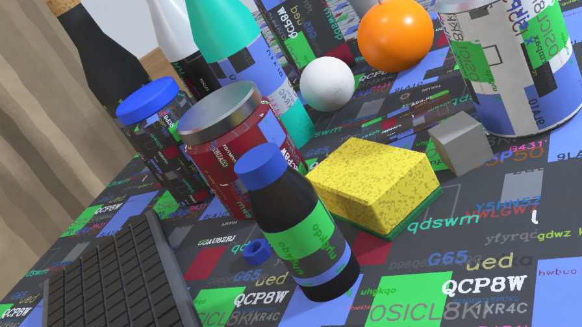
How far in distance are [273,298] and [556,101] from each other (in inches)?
9.25

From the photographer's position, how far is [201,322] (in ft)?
1.40

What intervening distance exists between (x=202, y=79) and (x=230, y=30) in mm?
120

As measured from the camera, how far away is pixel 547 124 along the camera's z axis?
1.328 feet

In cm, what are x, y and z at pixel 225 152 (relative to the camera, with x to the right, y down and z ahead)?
(-5.2, -0.9, 47.4)

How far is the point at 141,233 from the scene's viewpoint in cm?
56.3

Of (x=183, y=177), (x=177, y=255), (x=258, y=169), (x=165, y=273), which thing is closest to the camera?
(x=258, y=169)

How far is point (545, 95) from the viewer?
15.53 inches

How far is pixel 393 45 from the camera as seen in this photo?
575mm

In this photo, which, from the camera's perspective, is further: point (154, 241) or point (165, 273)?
point (154, 241)

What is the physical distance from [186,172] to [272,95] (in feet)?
0.36

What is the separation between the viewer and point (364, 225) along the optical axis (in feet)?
1.35

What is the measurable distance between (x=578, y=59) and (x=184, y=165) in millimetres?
356

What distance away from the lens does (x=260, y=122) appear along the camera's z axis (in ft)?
1.57

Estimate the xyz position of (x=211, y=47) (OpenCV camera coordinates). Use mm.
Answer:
(-73, -106, 539)

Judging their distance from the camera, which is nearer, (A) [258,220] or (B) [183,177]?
(A) [258,220]

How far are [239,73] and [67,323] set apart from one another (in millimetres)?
263

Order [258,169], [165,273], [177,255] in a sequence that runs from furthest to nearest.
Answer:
[177,255] > [165,273] > [258,169]

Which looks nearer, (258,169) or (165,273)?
(258,169)

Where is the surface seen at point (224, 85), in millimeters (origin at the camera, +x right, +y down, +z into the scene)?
(-64, -75, 565)

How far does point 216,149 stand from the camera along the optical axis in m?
0.47

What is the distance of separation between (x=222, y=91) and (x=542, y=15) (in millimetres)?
265

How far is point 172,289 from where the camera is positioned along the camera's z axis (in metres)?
0.46
